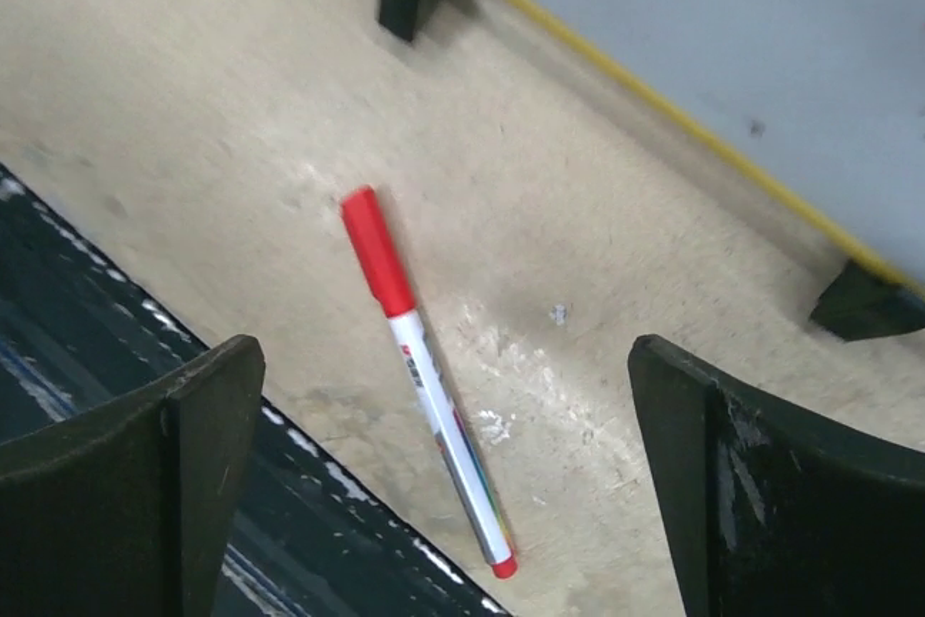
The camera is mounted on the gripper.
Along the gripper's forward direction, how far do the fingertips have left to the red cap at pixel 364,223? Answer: Around 2.6 in forward.
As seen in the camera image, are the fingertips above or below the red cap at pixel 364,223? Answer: In the camera image, the fingertips are below the red cap at pixel 364,223.
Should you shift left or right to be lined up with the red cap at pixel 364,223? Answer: My answer: left.
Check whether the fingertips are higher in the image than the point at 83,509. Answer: Yes.
